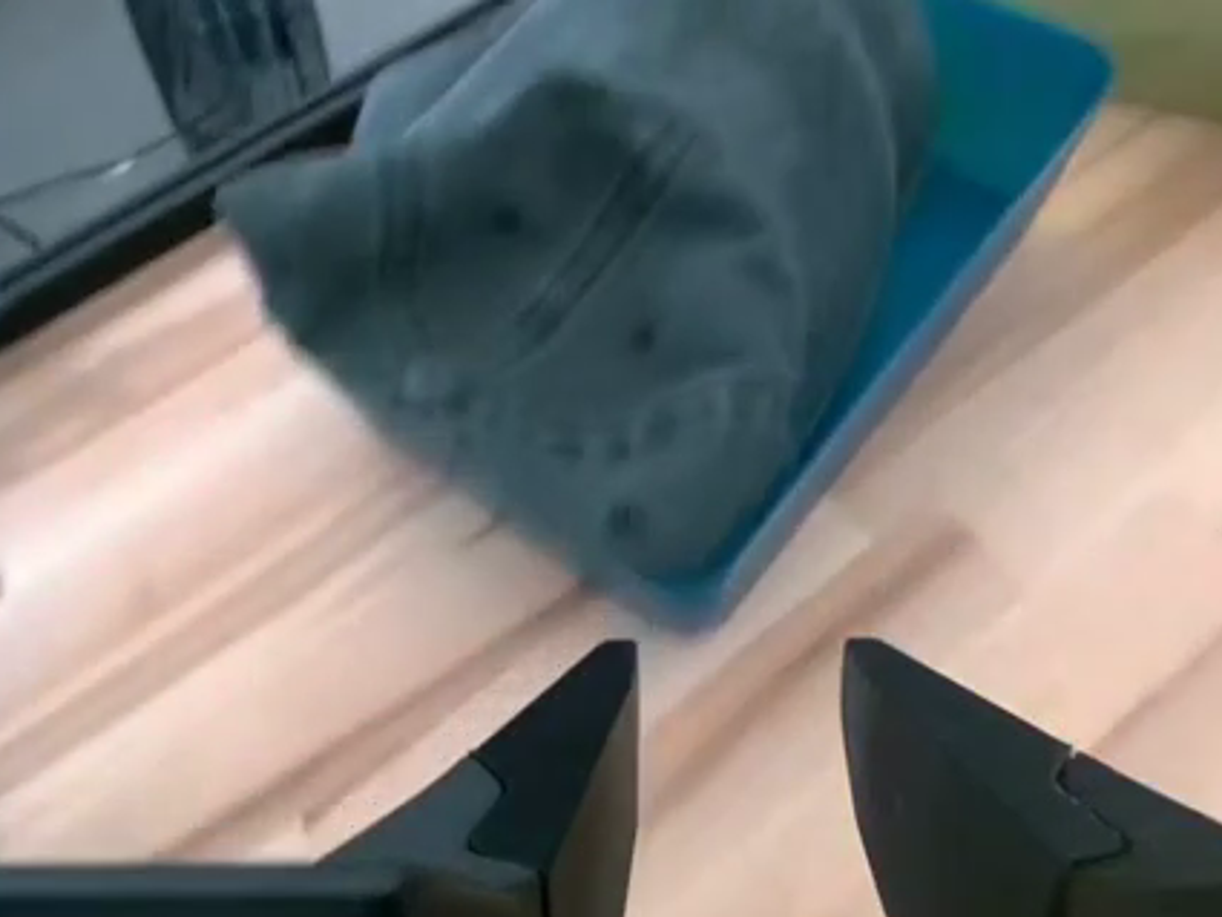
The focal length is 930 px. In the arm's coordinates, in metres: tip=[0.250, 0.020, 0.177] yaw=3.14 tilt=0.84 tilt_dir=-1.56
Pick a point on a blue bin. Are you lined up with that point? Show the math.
Blue bin: pixel (999, 145)
Spot straight below the gripper: (706, 895)
Error right in the picture ≈ 0.123 m
Error up in the picture ≈ 0.273 m
Picture right, in the arm's axes = (cos(yaw), sin(yaw)) = (cos(3.14), sin(3.14)) = (-1.000, 0.002)
Picture up, in the arm's axes = (-sin(yaw), cos(yaw)) = (-0.002, -1.000)
Move = error right × picture right + error up × picture up = 0.123 × (-1.000, 0.002) + 0.273 × (-0.002, -1.000) = (-0.124, -0.273) m
New position = tip + move = (0.250, 0.020) + (-0.124, -0.273) = (0.126, -0.253) m
Distance to move = √((-0.124)² + (-0.273)²) = 0.300 m
Lined up (within 0.02 m)? 0.300 ≥ 0.02, so no
